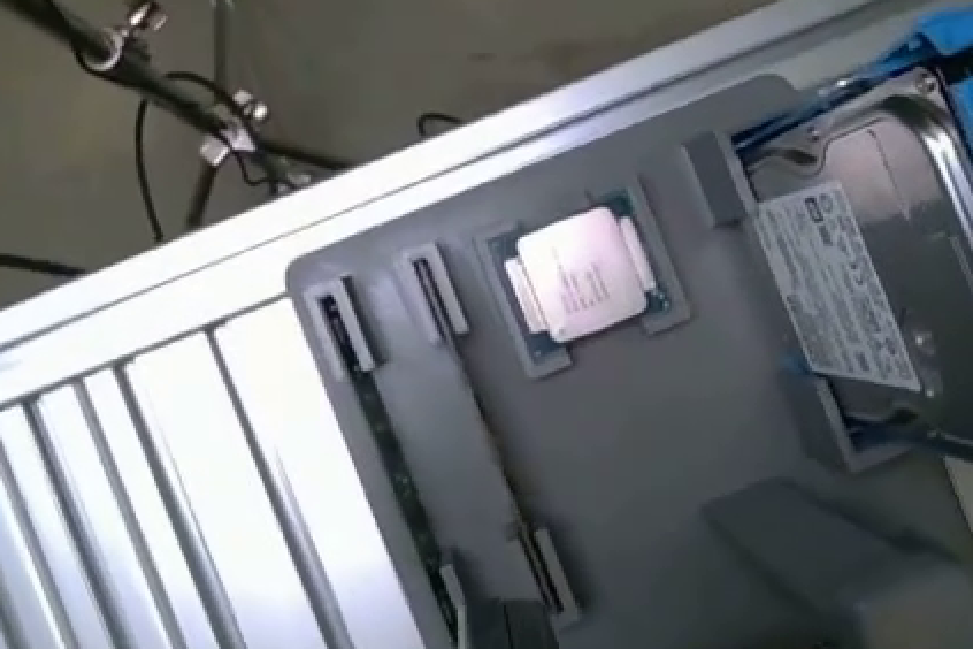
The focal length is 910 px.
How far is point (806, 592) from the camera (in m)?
0.238
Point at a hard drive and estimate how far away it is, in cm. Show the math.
Pixel: (877, 233)
Endpoints: (830, 114), (963, 454)
Size in the image = sqrt((963 - 830)**2 + (454 - 114)**2) = 365 px
Physical size ~ 9.7 cm
Depth = focal length * physical size / size in the image = 910 * 9.7 / 365 = 24.2 cm
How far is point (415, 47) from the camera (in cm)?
122.4
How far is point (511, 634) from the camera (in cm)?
13.3
